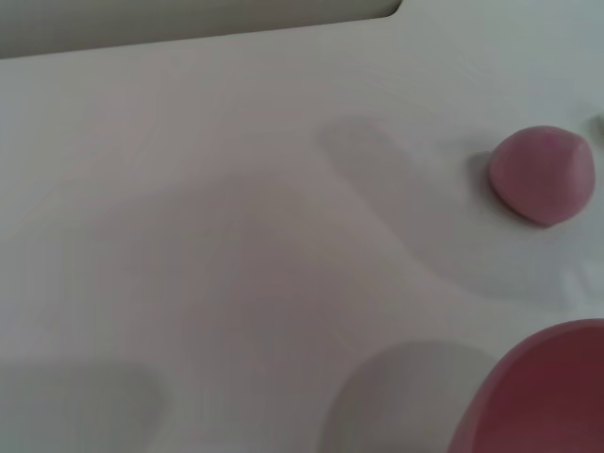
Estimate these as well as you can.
To grasp the small pink dome-shaped ball, the gripper must open about 6 cm.
The camera is separated from the small pink dome-shaped ball by 34 cm.
